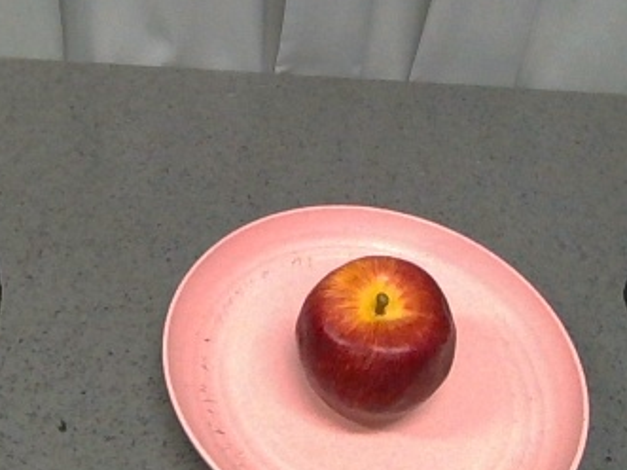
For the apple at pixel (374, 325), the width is 8.1 centimeters.
